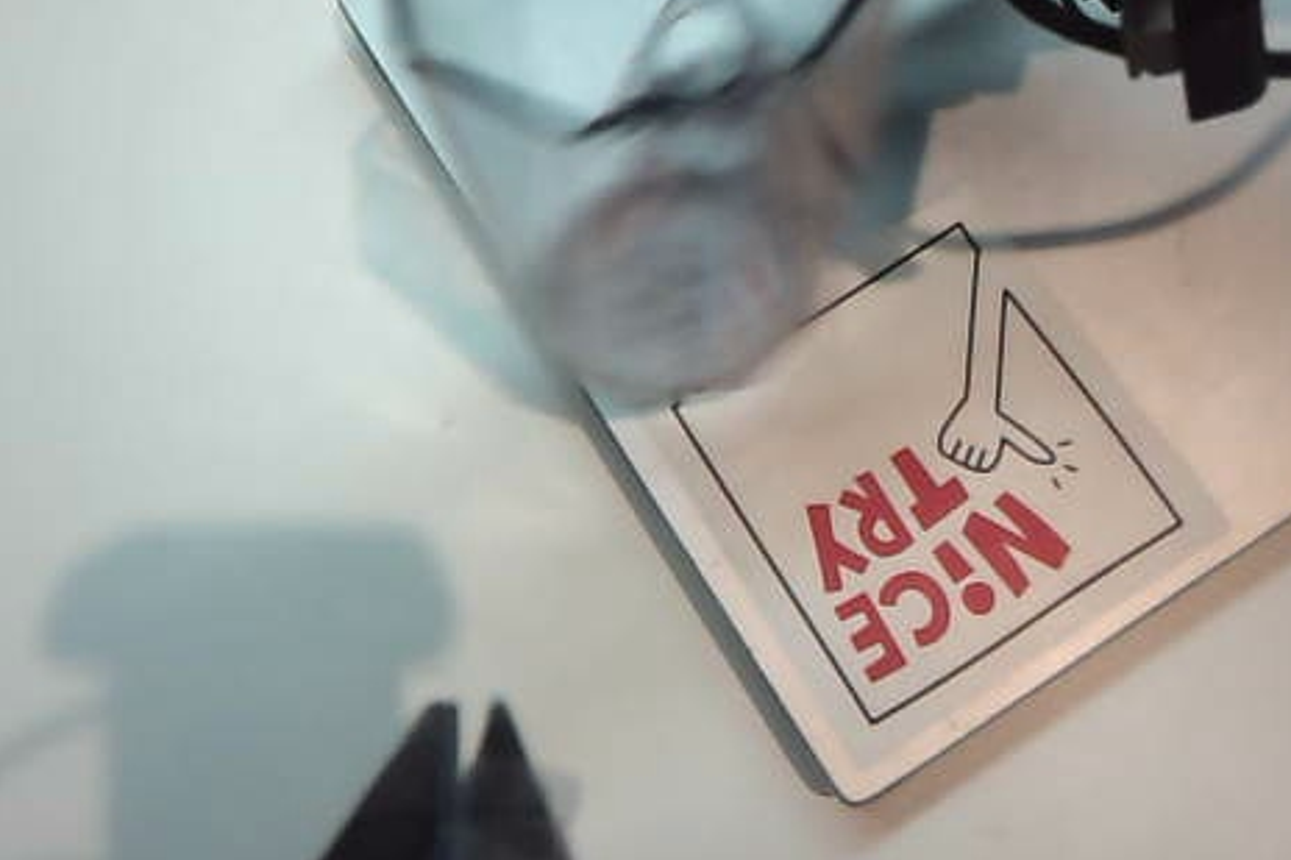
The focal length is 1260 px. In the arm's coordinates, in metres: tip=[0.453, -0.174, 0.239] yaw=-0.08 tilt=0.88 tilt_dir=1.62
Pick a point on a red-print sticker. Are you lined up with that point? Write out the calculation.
Red-print sticker: at (944, 521)
Where the gripper would land if it went straight down: (679, 736)
Error right in the picture ≈ 0.058 m
Error up in the picture ≈ 0.044 m
Picture right, in the arm's axes = (cos(yaw), sin(yaw)) = (cos(-0.08), sin(-0.08)) = (0.997, -0.080)
Picture up, in the arm's axes = (-sin(yaw), cos(yaw)) = (0.080, 0.997)
Move = error right × picture right + error up × picture up = 0.058 × (0.997, -0.080) + 0.044 × (0.080, 0.997) = (0.061, 0.039) m
Target = tip + move = (0.453, -0.174) + (0.061, 0.039) = (0.514, -0.135) m
Distance to move = √(0.061² + 0.039²) = 0.072 m
Lined up (within 0.02 m)? 0.072 ≥ 0.02, so no
